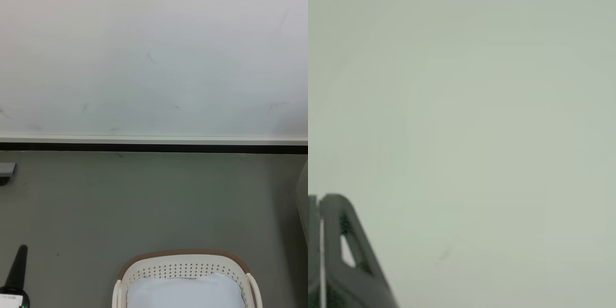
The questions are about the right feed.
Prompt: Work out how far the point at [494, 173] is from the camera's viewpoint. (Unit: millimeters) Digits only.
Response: 824

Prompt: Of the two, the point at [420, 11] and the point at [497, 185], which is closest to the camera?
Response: point at [420, 11]

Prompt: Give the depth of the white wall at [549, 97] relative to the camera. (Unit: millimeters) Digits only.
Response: 770

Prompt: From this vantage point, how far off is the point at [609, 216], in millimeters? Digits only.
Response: 895

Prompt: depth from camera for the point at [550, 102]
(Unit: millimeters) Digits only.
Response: 774

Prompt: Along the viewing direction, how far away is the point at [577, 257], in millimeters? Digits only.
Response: 935

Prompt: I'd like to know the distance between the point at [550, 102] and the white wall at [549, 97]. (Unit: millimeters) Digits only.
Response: 8

